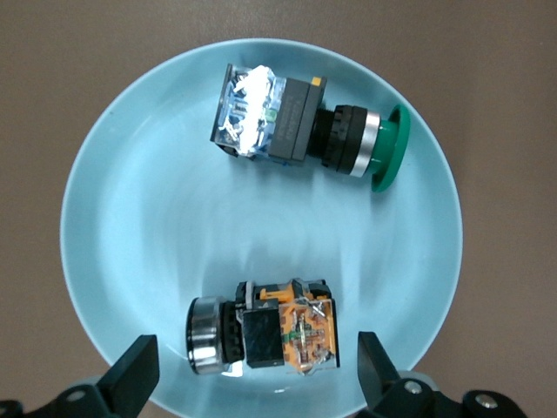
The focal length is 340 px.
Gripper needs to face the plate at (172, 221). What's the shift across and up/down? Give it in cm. 4.5 cm left; 5.7 cm up
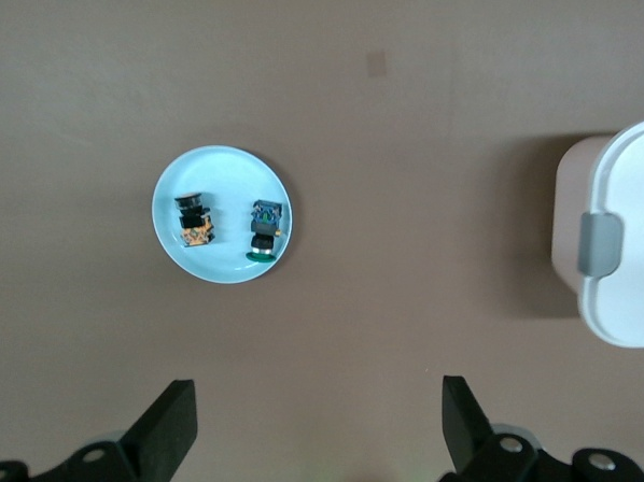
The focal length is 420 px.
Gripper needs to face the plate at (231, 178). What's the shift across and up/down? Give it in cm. 14.5 cm left; 9.5 cm up
